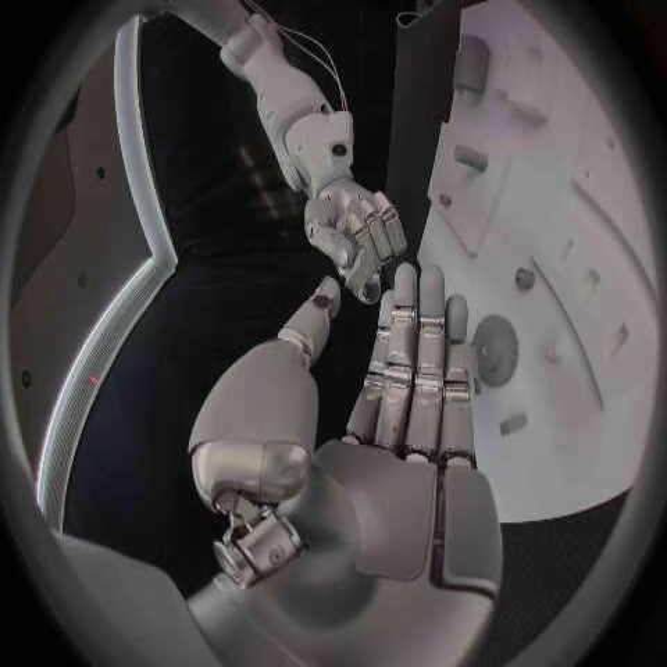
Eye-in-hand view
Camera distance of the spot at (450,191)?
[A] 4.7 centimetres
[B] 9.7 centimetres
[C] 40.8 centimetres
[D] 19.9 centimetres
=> D
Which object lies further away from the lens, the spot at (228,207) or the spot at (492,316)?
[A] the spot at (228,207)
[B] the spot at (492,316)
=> A
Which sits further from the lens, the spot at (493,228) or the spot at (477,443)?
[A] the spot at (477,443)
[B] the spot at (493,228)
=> A
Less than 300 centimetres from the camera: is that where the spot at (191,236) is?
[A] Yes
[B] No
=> A
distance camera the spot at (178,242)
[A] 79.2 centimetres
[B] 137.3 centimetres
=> B
